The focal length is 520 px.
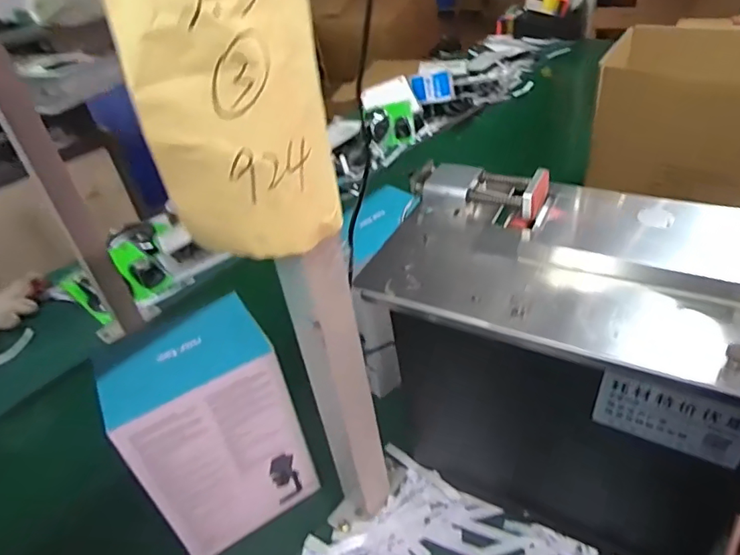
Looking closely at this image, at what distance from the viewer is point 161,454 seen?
18.86 inches

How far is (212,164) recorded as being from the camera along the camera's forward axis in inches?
12.01

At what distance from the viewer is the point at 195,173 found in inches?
12.10

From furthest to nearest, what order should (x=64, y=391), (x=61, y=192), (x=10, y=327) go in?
1. (x=10, y=327)
2. (x=64, y=391)
3. (x=61, y=192)

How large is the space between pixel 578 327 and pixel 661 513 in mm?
271

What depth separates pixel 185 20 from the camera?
0.261 meters

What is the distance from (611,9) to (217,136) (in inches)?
100.59

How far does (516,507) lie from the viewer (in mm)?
562

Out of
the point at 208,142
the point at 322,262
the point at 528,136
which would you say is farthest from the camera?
the point at 528,136

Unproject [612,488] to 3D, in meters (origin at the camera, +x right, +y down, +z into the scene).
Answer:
(0.254, 0.220, 0.539)

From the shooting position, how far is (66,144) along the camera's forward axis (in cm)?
189.7

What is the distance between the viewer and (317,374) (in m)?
0.457

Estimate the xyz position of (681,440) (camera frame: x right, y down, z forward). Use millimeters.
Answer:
(231, 120, 378)

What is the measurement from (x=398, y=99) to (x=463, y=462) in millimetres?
1126

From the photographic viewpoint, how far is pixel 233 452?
52.9 centimetres

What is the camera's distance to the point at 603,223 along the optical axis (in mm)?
464

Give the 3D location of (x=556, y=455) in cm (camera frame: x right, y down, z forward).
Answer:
(20.5, 19.5, 56.7)

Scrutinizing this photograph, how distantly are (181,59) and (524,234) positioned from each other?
1.084ft

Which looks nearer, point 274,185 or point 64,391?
point 274,185

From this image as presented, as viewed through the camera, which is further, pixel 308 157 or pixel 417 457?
pixel 417 457

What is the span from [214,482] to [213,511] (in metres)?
0.041

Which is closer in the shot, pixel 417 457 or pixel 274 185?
pixel 274 185

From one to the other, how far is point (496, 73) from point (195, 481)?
1.571 meters
